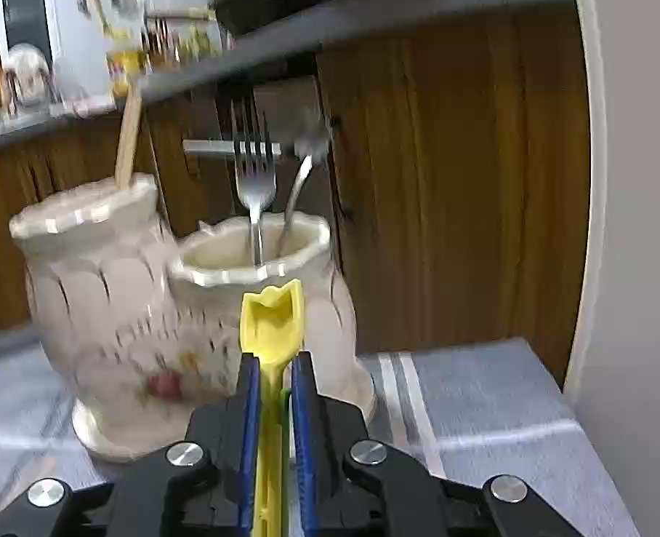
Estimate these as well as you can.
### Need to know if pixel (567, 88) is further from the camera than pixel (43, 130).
Nope.

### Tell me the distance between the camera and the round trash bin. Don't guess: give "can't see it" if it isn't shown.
can't see it

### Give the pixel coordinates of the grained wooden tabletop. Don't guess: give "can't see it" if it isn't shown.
can't see it

